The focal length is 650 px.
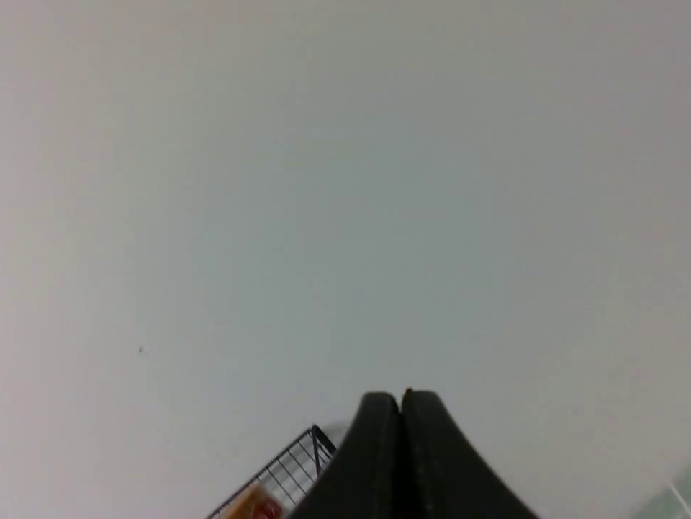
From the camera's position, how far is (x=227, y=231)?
576 millimetres

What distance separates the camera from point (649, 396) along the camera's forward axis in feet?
1.82

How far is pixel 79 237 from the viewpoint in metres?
0.59

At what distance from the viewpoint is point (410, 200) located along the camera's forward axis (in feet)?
1.80

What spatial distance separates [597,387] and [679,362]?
0.07 metres

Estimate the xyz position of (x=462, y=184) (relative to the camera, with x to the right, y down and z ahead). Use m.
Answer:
(0.098, -0.062, 0.542)

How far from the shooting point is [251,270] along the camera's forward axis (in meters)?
0.58

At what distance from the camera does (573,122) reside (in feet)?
1.71

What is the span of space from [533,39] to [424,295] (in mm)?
226

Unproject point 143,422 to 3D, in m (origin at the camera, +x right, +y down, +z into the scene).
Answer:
(-0.190, 0.153, 0.620)

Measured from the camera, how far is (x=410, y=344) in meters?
0.57

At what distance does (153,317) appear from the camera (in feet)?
1.97

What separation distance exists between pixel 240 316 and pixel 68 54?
26.6cm

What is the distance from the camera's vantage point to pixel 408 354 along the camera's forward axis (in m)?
0.57

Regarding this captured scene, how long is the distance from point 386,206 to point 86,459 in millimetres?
378

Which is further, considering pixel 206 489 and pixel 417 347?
pixel 206 489

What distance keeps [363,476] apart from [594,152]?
0.49 metres

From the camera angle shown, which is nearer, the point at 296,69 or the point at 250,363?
the point at 296,69

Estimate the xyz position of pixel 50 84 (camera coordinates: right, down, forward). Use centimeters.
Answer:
(-25.2, -15.0, 57.2)

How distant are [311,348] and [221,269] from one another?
10.7 centimetres
